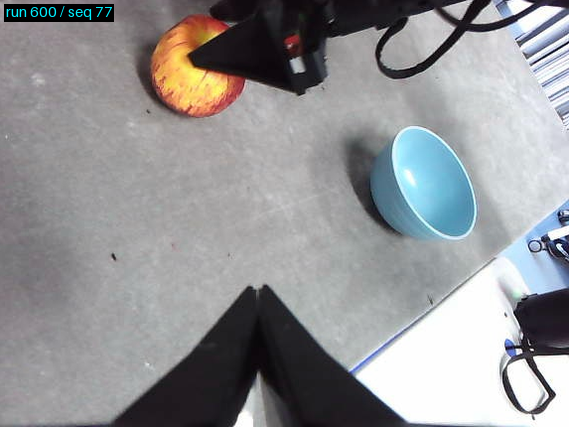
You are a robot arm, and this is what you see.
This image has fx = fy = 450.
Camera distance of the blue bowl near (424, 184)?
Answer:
Roughly 20.0 inches.
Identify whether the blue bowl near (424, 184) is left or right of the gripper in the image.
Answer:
Right.
